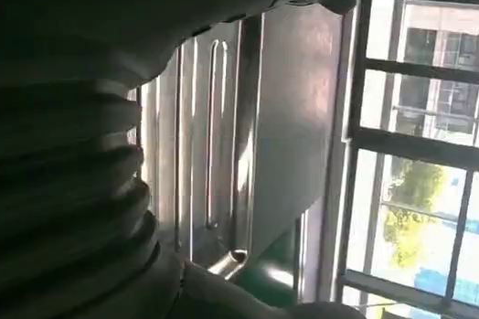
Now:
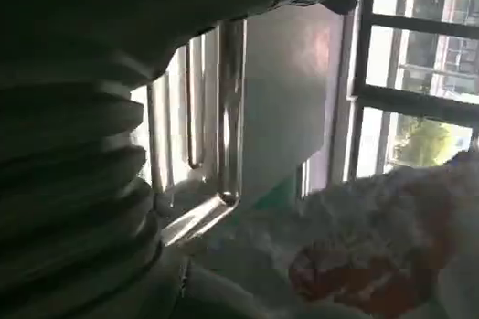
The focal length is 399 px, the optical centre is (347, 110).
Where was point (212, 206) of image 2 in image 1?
[225, 263]
